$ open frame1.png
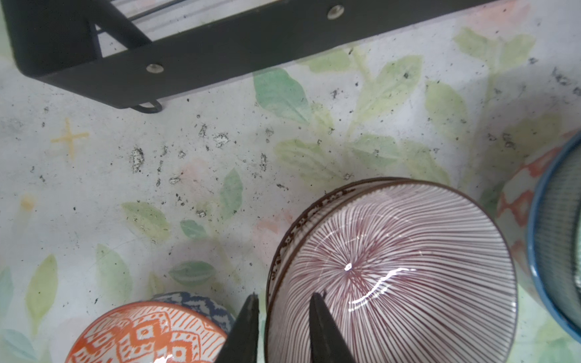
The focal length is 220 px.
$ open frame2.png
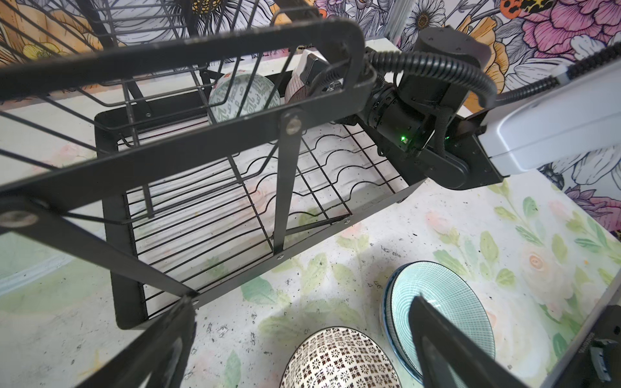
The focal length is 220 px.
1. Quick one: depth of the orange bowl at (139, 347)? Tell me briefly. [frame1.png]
I'd estimate 16.0 cm.
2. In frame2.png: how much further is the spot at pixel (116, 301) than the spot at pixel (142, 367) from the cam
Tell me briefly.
Something like 13.8 cm.
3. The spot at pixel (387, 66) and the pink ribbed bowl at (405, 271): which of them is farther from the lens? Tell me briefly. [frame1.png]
The spot at pixel (387, 66) is the farther one.
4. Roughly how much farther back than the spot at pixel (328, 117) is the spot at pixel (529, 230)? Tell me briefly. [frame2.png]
by 27.4 cm
